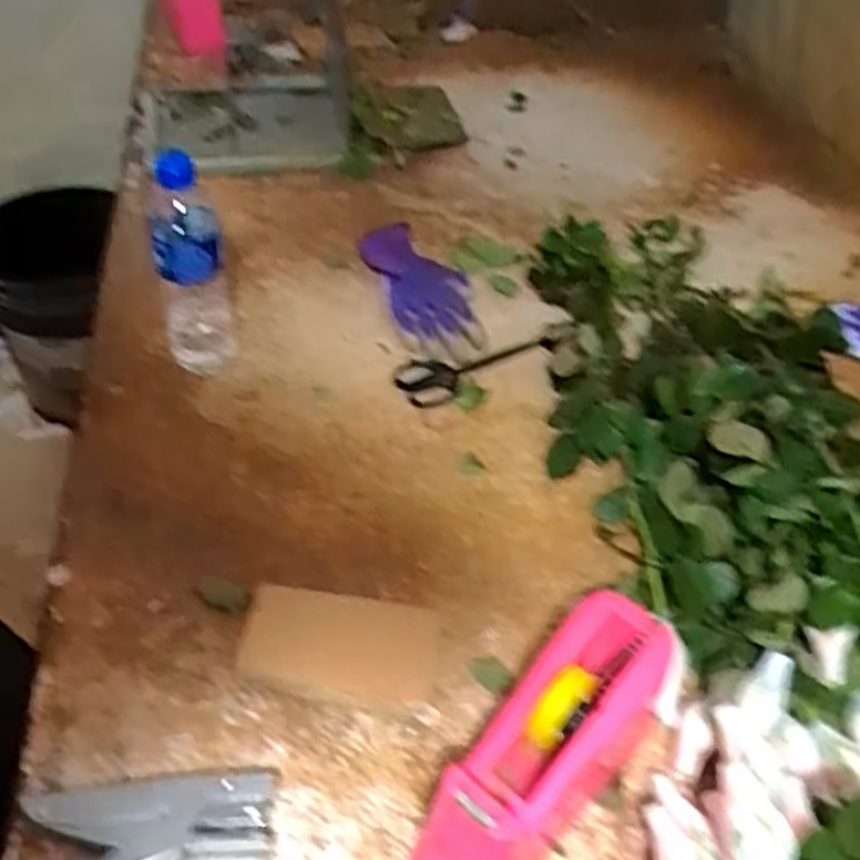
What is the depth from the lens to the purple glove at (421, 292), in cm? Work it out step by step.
Opposite edges: (391, 224), (459, 359)
True span parallel to the image plane: about 16.6 cm
Span in pixels = sqrt((459 - 391)^2 + (359 - 224)^2) = 151 px
Focal length: about 870 px
Depth = focal length * true span / span in pixels = 870 * 16.6 / 151 = 95.6 cm
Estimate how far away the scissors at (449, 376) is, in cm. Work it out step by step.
Opposite edges: (393, 373), (560, 342)
True span parallel to the image plane: about 16.8 cm
Span in pixels = sqrt((560 - 393)^2 + (373 - 342)^2) = 170 px
Depth = focal length * true span / span in pixels = 870 * 16.8 / 170 = 86.0 cm
